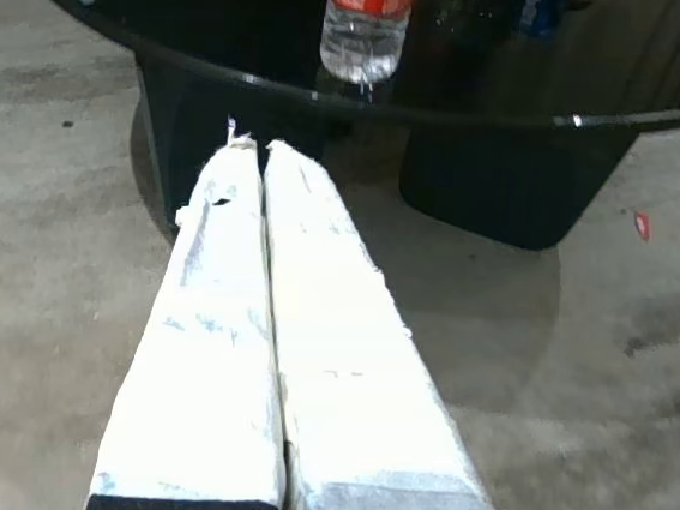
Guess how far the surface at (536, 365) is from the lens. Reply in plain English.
The z-distance from the camera to the surface at (536, 365) is 104.0 centimeters.
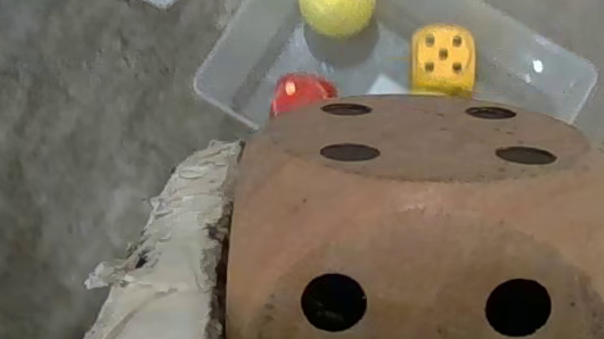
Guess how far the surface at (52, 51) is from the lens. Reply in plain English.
The z-distance from the camera to the surface at (52, 51) is 67.4 centimeters.
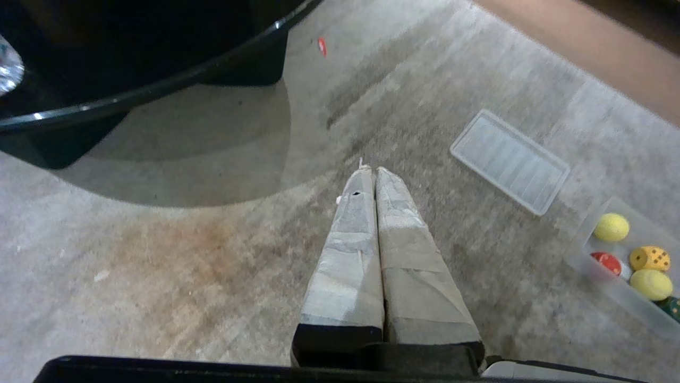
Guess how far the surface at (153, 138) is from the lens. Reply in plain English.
The z-distance from the camera to the surface at (153, 138) is 79.7 centimeters.
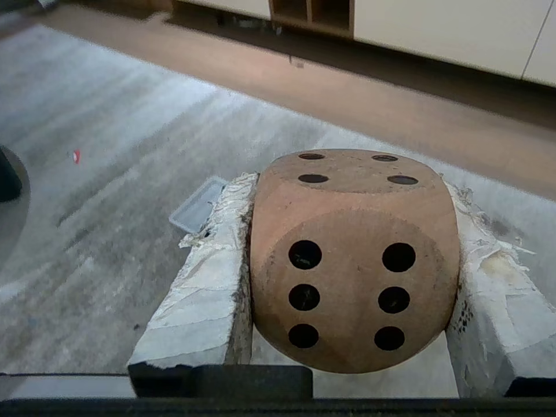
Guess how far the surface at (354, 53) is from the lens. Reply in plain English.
The z-distance from the camera to the surface at (354, 53) is 147.6 centimeters.
